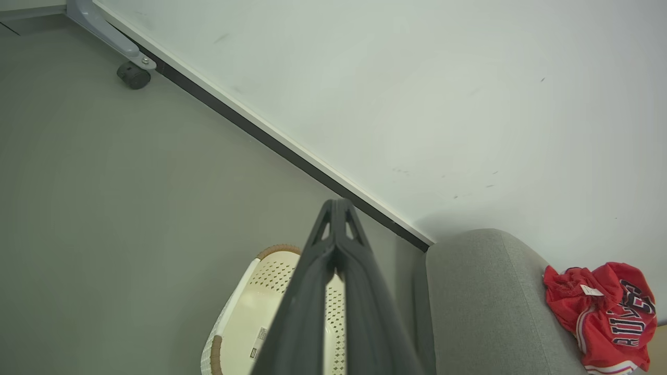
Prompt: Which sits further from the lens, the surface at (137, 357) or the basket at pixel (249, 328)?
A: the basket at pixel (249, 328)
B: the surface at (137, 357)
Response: A

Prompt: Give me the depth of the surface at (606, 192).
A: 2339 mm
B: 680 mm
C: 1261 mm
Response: B

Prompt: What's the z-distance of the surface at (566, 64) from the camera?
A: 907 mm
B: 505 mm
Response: B

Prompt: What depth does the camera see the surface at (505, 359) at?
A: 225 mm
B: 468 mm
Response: B

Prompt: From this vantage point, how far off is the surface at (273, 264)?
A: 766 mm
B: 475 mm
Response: B

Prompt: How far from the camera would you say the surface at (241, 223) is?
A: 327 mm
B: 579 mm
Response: B

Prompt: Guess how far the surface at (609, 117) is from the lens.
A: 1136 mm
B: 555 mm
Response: B

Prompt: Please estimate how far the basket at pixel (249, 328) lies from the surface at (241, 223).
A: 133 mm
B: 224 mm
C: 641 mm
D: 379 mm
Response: B

